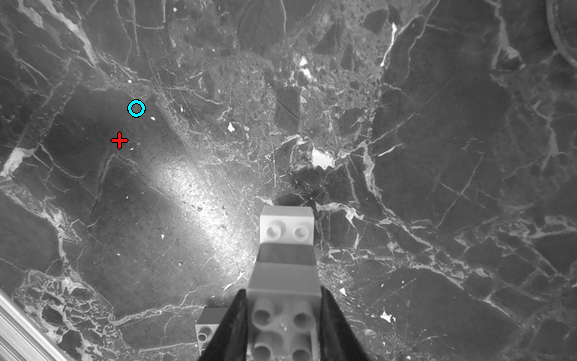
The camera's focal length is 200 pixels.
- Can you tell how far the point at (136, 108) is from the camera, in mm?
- 166mm
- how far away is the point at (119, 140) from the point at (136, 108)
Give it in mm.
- 30mm
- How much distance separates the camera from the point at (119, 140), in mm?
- 171mm
